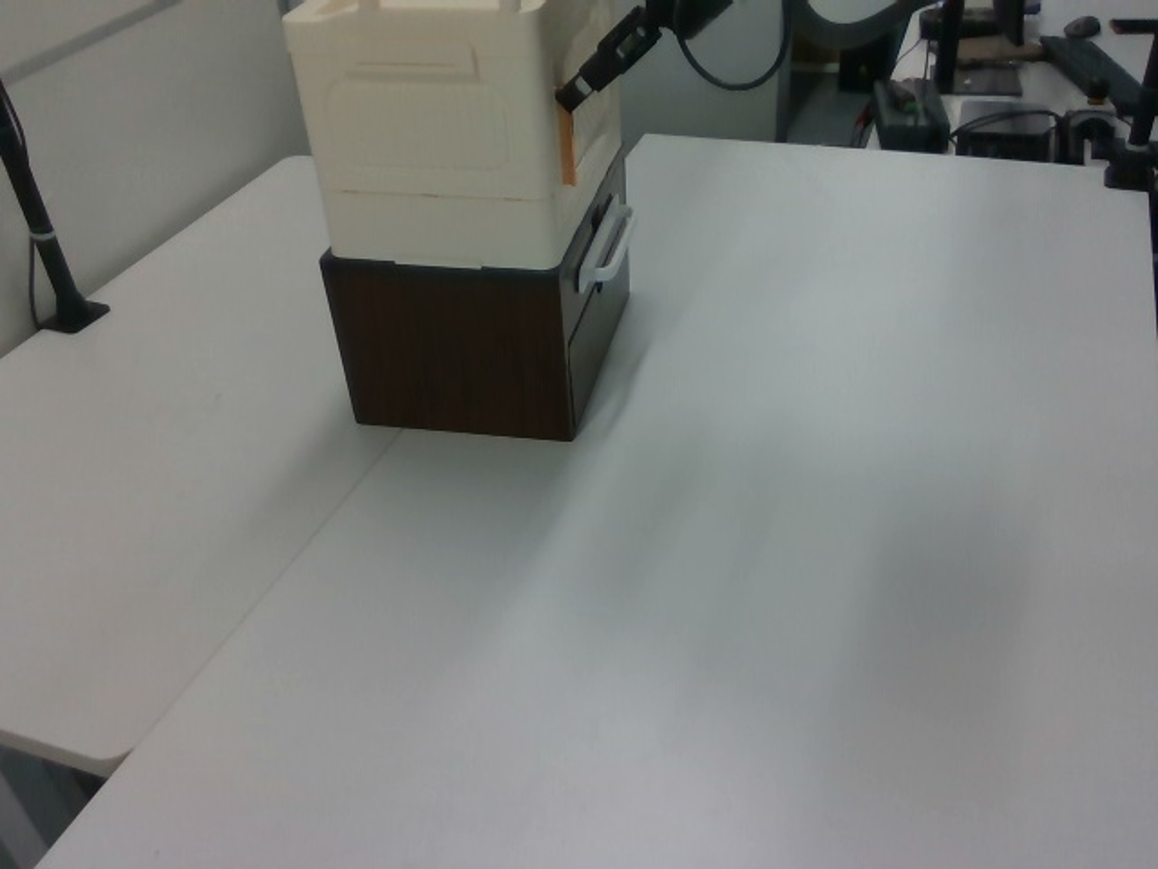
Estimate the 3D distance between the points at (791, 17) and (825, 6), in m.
0.041
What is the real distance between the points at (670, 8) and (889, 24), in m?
0.206
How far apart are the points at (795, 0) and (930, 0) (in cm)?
9.7
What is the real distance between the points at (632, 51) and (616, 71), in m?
0.027
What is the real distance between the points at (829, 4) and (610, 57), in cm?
21.4
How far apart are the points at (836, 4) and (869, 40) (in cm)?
4.1
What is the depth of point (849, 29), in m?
0.816
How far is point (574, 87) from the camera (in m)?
1.018
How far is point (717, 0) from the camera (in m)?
0.948
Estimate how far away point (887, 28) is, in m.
0.816
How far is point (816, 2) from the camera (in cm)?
81.0
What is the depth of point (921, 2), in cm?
79.9
